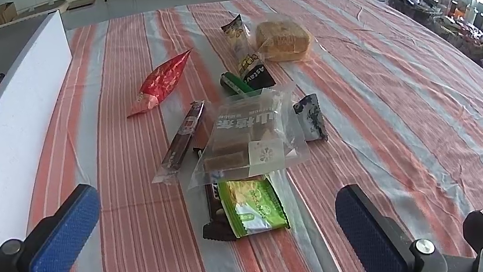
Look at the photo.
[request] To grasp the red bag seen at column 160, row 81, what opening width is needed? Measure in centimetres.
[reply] 3.4
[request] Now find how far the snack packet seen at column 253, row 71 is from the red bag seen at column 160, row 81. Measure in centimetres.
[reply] 11.8
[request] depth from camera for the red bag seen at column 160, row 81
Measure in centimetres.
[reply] 33.3
